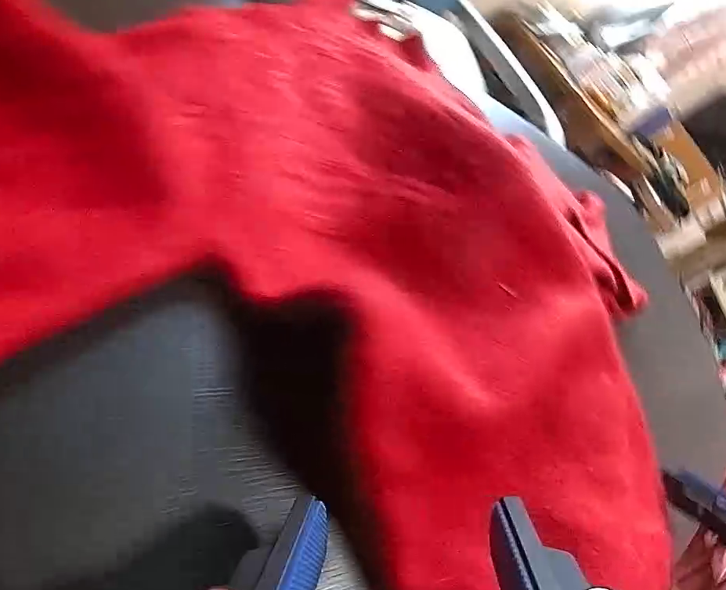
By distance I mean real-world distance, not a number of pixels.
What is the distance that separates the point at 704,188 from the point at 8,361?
7.415 ft

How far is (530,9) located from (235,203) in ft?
4.83

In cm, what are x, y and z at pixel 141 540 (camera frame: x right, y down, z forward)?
(-6.6, 6.7, 11.7)

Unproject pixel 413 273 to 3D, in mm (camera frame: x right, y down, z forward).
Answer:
(22, -9, 208)

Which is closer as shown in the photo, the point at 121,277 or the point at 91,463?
the point at 91,463

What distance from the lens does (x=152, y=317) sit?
15.6 cm

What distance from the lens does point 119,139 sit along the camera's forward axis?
0.16 metres

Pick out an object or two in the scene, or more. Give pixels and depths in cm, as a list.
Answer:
- sweater (261, 186): 19.3 cm

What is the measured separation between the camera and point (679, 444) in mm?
377

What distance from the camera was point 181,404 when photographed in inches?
5.78

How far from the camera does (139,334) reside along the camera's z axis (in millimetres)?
150

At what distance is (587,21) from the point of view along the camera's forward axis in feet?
3.95

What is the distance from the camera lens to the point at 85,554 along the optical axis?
10.5 cm

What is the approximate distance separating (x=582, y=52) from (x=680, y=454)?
4.106ft

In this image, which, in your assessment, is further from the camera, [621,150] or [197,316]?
[621,150]

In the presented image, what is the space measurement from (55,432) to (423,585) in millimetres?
131

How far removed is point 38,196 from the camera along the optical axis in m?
0.14
